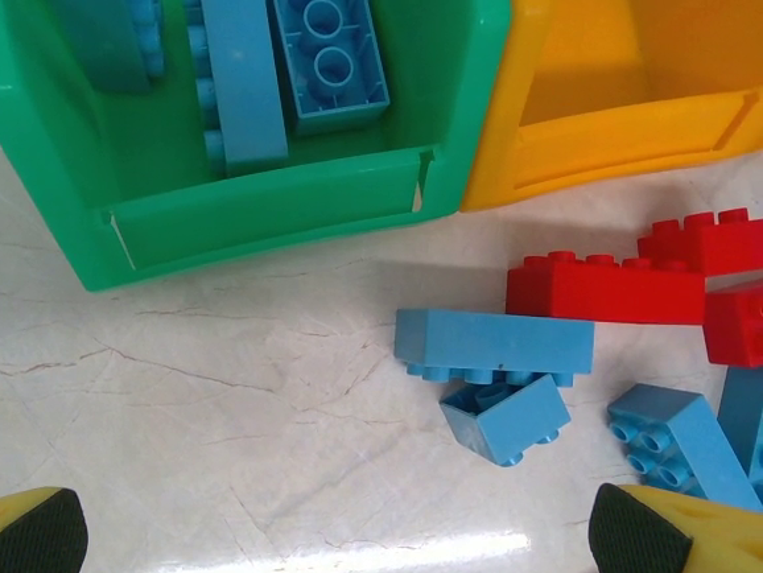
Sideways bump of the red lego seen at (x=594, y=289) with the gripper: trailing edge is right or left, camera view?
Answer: left
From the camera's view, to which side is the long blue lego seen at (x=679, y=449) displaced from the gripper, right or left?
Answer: right
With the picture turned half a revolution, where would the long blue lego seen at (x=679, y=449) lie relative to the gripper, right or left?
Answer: left
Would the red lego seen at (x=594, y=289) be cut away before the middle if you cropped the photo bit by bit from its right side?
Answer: yes
